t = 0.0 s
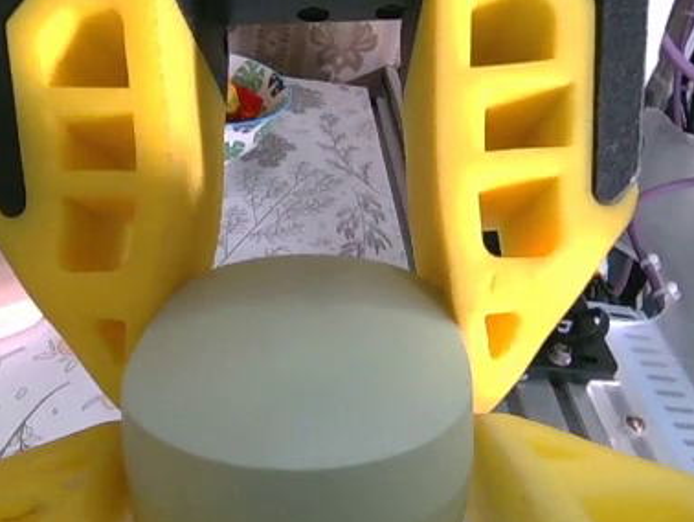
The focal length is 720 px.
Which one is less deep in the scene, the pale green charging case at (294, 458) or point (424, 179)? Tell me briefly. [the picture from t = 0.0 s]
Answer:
The pale green charging case at (294, 458) is in front.
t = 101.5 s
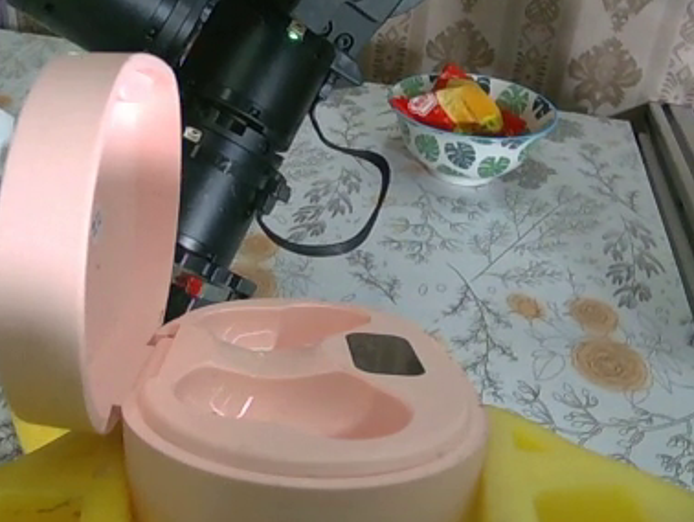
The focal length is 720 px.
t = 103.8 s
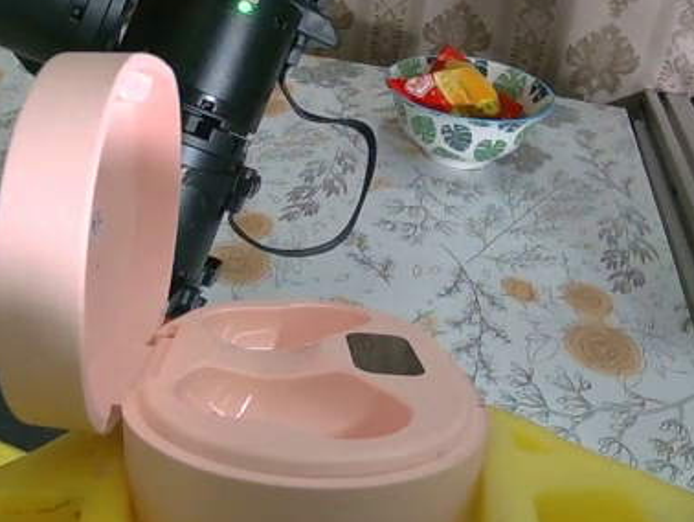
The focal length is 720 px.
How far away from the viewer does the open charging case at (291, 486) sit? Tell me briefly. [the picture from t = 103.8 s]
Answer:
About 62 millimetres.
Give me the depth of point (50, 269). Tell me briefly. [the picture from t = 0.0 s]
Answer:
The camera is 92 millimetres from point (50, 269).
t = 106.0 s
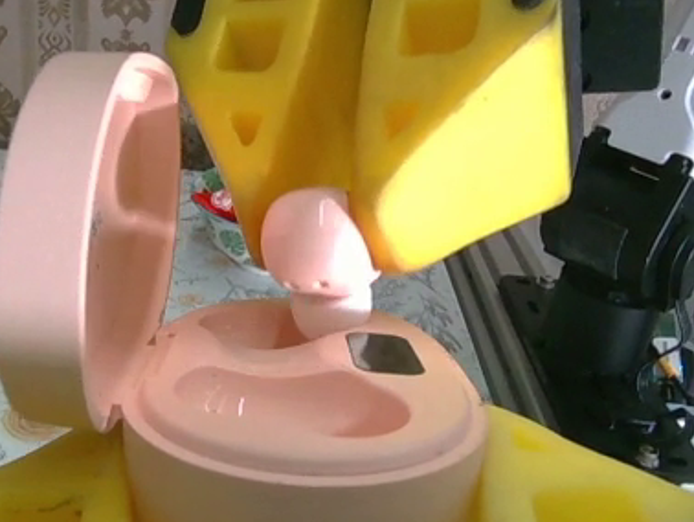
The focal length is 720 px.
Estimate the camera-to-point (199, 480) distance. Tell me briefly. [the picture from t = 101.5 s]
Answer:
The depth is 63 millimetres.
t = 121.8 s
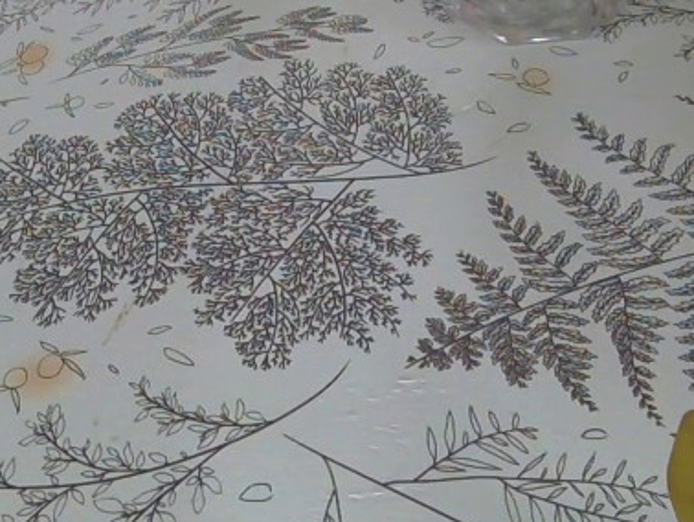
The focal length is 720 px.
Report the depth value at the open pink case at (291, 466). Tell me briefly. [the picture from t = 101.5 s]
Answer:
About 63 millimetres from the camera.
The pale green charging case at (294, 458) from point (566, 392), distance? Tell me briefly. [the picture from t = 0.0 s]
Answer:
I get 364 millimetres.
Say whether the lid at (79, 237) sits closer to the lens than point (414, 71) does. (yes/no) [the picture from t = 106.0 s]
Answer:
yes
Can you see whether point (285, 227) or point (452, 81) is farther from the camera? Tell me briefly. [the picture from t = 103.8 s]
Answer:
It would be point (452, 81).
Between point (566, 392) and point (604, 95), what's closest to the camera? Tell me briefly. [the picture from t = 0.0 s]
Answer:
Closer: point (604, 95)
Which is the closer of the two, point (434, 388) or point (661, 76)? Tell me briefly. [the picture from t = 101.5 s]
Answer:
That would be point (434, 388).
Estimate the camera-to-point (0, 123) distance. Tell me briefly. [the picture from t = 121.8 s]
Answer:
Estimated at 231 millimetres.
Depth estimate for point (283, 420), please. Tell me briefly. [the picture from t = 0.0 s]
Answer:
I'd say 72 millimetres.
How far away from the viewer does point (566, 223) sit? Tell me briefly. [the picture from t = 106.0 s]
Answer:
Point (566, 223) sits about 421 millimetres away.
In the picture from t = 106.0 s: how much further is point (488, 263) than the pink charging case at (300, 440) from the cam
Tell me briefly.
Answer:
Point (488, 263) sits 537 millimetres further back.
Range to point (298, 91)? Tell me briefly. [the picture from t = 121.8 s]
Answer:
The camera is 224 millimetres from point (298, 91).
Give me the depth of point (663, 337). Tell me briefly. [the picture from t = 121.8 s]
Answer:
That's 167 millimetres.
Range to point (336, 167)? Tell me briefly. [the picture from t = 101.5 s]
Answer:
Depth: 544 millimetres.
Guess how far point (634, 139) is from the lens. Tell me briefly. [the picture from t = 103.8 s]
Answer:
It's about 610 millimetres away.
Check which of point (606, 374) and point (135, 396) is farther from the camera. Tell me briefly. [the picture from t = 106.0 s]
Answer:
That's point (606, 374).
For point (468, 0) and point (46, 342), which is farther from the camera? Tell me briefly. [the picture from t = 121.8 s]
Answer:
It would be point (468, 0).
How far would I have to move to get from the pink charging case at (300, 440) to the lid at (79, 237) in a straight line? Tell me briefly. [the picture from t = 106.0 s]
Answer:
It's about 26 millimetres.
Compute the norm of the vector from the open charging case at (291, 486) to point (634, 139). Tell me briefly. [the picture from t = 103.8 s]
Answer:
About 613 millimetres, straight-line.
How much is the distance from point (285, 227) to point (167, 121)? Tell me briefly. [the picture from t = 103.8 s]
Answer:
The distance is about 348 millimetres.
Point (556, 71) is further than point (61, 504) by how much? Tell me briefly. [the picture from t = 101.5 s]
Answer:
Looks like 639 millimetres.
